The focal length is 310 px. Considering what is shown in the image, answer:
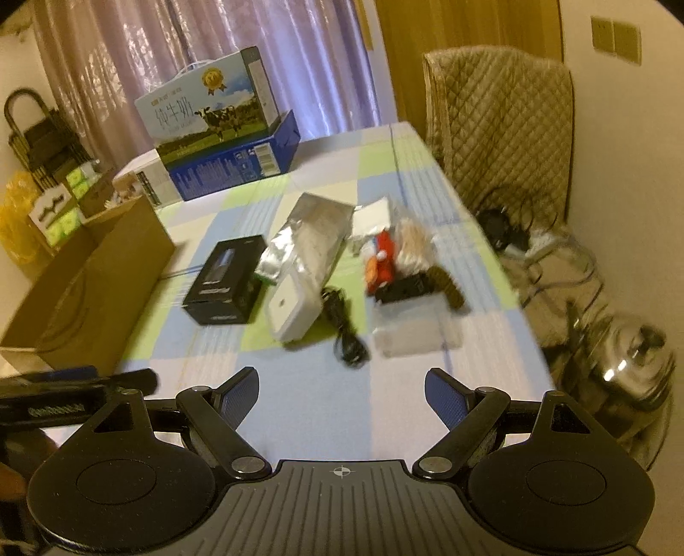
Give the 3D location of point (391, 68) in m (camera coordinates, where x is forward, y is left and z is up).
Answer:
(0.627, -0.120, 0.551)

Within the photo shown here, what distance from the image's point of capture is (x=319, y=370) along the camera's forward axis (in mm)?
310

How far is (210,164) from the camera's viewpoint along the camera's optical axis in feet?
2.060

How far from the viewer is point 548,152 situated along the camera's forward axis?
0.673 metres

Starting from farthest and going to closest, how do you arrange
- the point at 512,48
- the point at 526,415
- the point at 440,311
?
the point at 512,48
the point at 440,311
the point at 526,415

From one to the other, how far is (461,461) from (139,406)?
0.081 m

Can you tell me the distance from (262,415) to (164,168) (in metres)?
0.642

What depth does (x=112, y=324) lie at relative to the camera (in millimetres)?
377

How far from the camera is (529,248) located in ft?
2.423

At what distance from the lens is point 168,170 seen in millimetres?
630

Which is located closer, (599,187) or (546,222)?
(599,187)

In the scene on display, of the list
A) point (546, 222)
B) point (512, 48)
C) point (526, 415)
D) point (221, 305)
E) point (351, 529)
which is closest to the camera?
point (351, 529)

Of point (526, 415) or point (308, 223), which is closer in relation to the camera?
point (526, 415)

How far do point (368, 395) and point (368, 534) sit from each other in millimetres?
246

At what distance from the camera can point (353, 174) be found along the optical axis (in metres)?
0.578

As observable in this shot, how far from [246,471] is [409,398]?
23.5 cm

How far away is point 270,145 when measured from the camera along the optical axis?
0.599 metres

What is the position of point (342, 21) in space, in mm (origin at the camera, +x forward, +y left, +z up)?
(1051, -3, 1242)

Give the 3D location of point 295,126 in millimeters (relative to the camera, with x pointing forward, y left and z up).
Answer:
(747, 122, 441)

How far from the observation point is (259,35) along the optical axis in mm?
1134

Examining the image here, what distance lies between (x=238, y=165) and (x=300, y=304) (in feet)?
1.555

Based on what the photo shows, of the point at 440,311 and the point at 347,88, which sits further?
the point at 347,88

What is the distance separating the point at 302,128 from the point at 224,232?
122.2 cm
